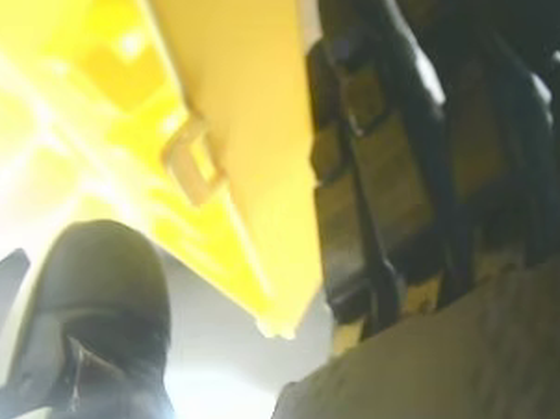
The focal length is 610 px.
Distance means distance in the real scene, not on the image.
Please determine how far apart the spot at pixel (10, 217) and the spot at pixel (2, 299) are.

Approximately 28.6 centimeters.

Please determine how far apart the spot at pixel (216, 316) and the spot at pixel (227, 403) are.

Approximately 6.4 centimeters.

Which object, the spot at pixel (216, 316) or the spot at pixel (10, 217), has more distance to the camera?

The spot at pixel (216, 316).

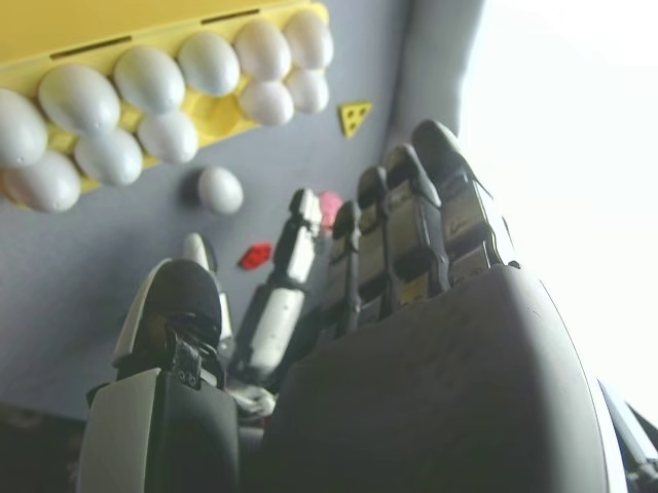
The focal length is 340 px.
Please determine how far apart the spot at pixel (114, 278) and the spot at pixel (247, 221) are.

Approximately 17.0 centimeters.

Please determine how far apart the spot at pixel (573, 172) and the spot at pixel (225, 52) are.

Approximately 40.1 centimeters.

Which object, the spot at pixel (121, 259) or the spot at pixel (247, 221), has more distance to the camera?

The spot at pixel (247, 221).

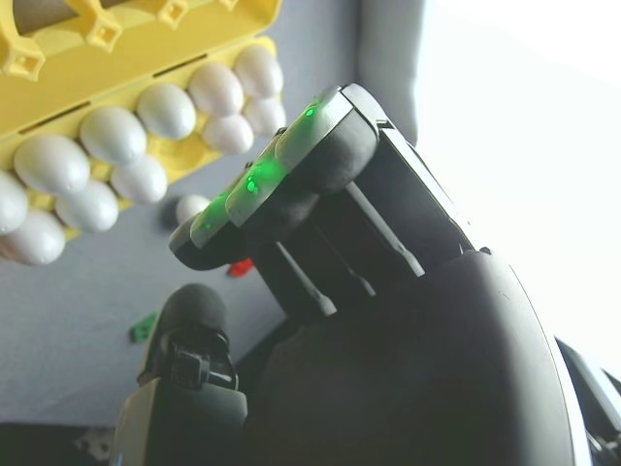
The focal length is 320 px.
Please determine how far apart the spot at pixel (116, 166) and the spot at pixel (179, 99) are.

Approximately 6.9 centimeters.

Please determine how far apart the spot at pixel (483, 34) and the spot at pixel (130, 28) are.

Approximately 33.4 centimeters.

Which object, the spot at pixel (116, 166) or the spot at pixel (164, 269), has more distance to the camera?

The spot at pixel (164, 269).

